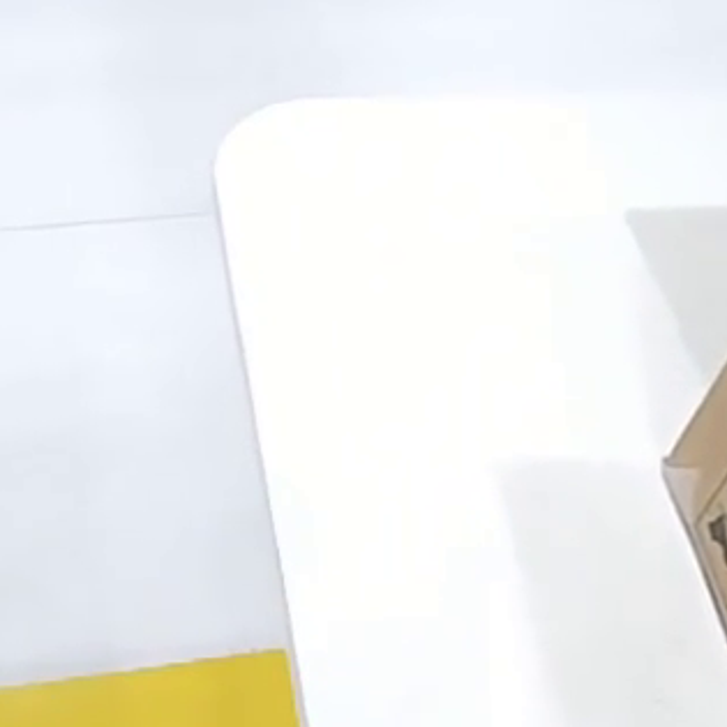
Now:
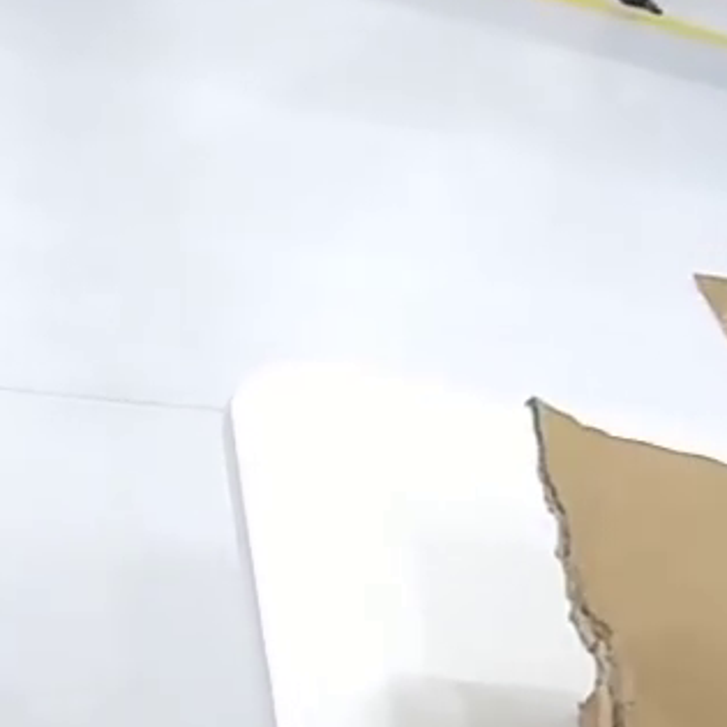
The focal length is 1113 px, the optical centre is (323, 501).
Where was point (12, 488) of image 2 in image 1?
[131, 323]
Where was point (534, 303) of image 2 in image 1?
[680, 22]
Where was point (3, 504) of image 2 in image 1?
[124, 341]
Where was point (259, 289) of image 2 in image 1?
[365, 66]
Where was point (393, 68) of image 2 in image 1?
out of view
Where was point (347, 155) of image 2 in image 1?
out of view
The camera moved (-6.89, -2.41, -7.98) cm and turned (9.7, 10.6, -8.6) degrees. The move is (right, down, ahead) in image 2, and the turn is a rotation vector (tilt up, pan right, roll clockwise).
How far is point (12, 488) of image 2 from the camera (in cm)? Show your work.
Same point in image 1: (131, 323)
Lens distortion: small
With the camera's turn undone = (131, 323) rotated by (-9.7, -10.6, 8.6) degrees = (-69, 465)
Shift in x = -69 - 12 = -81 px
Pixels from centre = -69 - 323 = -392 px
Depth = (focal length × move right - pixels from centre × move ahead) / shift = (1113 × (-6.89) - (-392) × (-7.98)) / (-81) = (-7668.57 - 3128.16) / (-81) = -10796.73 / (-81) = 133.3 cm
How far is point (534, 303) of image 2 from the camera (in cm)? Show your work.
Same point in image 1: (680, 22)
Lens distortion: too large to triangulate
Depth ≈ 195.2 cm
